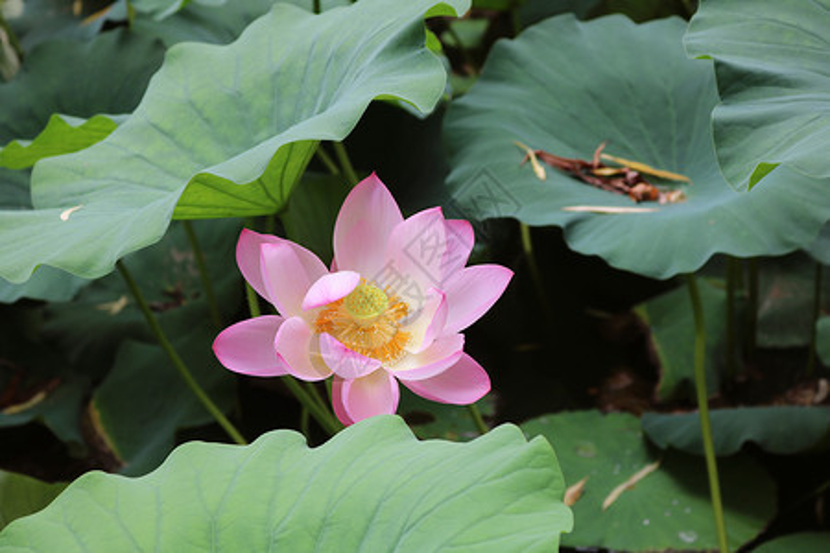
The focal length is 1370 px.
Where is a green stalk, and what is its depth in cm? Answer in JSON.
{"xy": [176, 358], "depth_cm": 110.3}
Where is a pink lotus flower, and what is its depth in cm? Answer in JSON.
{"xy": [369, 308], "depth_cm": 87.9}
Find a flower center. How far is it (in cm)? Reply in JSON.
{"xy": [367, 323], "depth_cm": 87.9}
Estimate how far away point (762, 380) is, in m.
1.32
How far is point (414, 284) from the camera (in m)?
0.89
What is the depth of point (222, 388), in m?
1.25
